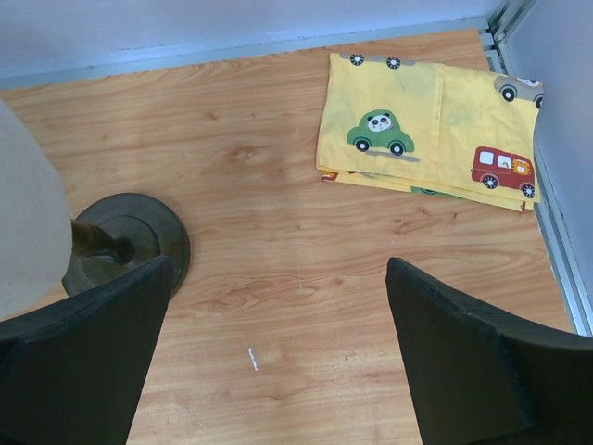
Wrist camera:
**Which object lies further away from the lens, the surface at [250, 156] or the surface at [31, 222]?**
The surface at [250, 156].

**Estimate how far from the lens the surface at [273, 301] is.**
Approximately 0.435 m.

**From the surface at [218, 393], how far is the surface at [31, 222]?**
Approximately 0.318 m.

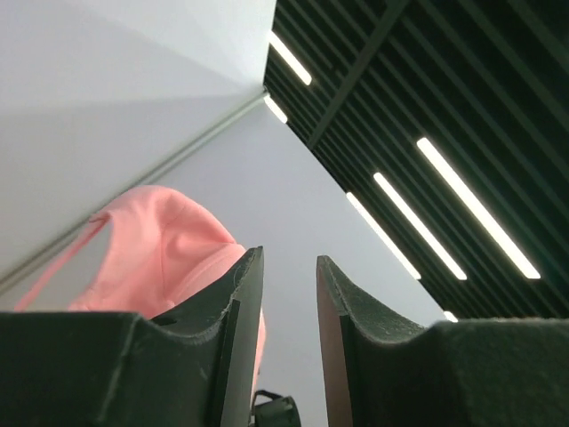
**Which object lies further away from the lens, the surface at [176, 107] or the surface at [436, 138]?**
The surface at [436, 138].

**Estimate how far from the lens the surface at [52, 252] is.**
Approximately 0.780 m.

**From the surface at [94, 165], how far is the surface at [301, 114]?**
Approximately 2.640 m.

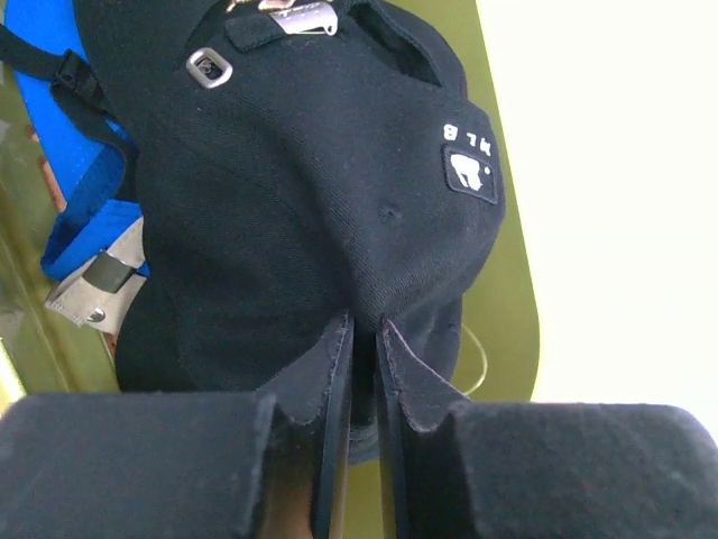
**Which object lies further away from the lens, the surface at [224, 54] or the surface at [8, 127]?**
The surface at [8, 127].

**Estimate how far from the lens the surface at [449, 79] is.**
Approximately 0.177 m.

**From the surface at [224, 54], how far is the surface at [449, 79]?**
Approximately 0.087 m.

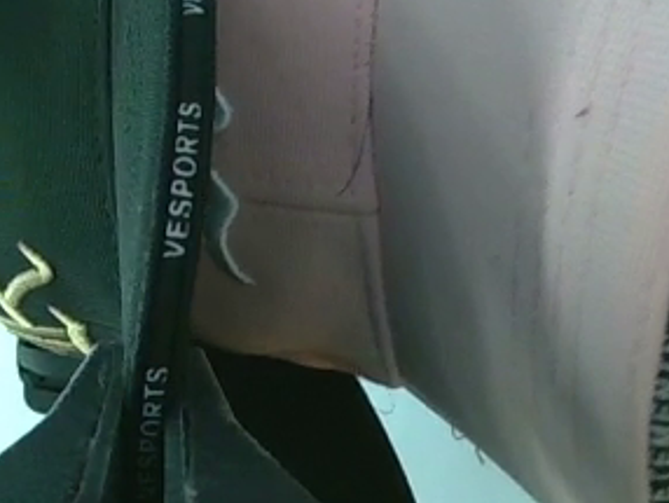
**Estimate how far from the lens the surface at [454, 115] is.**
Approximately 0.154 m.

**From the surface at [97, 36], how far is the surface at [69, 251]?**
Approximately 0.041 m.

